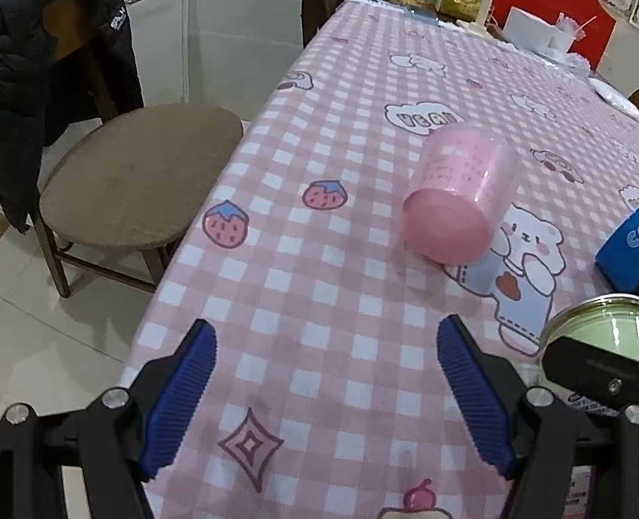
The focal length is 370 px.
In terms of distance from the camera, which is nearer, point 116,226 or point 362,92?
point 362,92

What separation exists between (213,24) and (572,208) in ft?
4.599

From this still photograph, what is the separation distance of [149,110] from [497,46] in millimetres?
809

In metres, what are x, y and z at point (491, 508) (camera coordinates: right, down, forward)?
(0.076, 0.115, 0.125)

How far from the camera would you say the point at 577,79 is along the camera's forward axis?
0.628m

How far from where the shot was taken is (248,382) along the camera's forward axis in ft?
0.493

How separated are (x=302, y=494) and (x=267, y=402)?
0.042 meters

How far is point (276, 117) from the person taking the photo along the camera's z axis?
27.2 cm

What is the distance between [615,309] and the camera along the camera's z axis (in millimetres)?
131

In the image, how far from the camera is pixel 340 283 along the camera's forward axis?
0.190m

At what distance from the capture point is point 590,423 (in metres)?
0.065

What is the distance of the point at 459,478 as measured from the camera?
0.135 metres

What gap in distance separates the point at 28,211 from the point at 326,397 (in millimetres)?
752

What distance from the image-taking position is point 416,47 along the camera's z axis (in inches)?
18.15

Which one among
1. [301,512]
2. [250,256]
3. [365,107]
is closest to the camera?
[301,512]

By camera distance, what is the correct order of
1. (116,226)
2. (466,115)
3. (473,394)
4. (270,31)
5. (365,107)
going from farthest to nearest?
(270,31) > (116,226) > (466,115) > (365,107) > (473,394)

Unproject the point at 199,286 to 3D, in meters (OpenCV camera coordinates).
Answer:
(-0.059, 0.014, 0.174)

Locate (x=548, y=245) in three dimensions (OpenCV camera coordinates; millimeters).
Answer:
(173, -7, 240)

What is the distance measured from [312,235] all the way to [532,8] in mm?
1095

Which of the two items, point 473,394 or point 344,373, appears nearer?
point 473,394

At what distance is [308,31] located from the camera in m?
0.721

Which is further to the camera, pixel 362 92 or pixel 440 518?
pixel 362 92

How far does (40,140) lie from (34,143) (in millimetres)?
17
